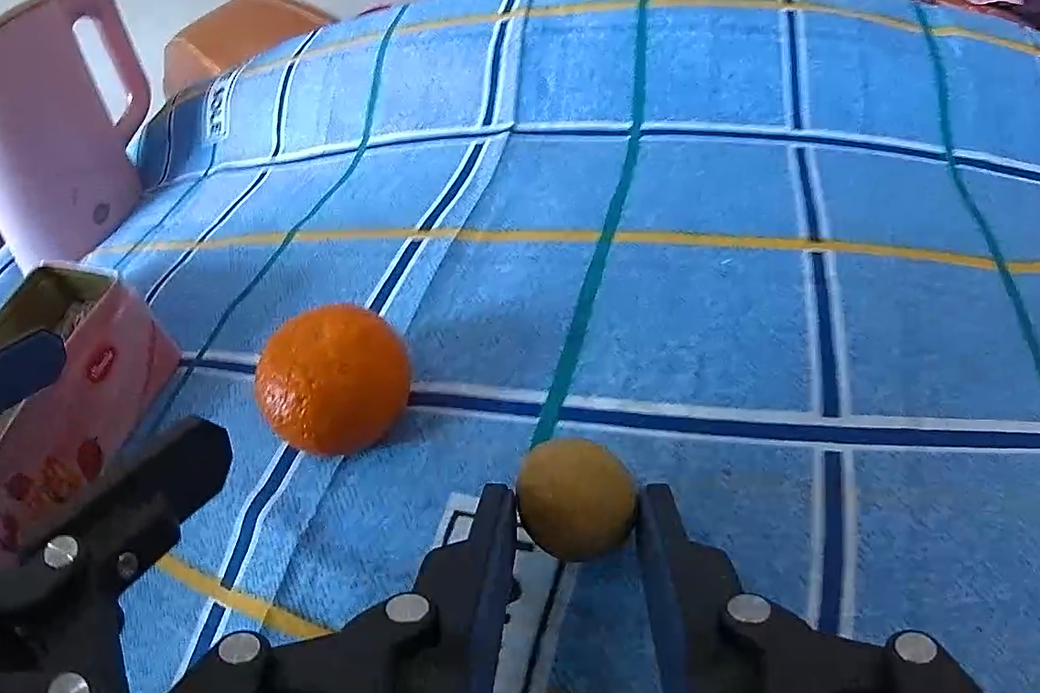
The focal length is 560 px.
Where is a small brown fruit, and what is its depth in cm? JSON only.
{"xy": [576, 496], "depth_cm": 11.1}
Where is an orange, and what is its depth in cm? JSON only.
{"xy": [334, 378], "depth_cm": 13.8}
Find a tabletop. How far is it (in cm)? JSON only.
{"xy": [748, 330], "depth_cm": 16.6}
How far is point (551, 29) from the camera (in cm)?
26.6
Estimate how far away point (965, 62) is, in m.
0.21
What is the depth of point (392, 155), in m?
0.28
